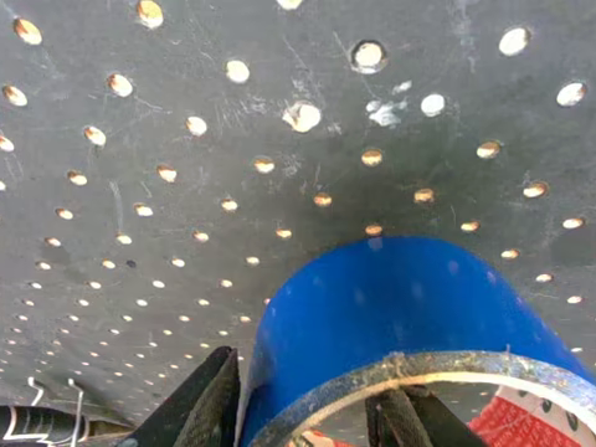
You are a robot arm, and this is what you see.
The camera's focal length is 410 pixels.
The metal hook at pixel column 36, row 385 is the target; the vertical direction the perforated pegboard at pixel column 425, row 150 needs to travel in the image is down.
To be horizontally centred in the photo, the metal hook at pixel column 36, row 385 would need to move right.
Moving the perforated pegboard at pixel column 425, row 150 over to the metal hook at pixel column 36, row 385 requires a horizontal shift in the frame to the left.
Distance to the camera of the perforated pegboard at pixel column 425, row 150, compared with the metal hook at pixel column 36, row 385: closer.
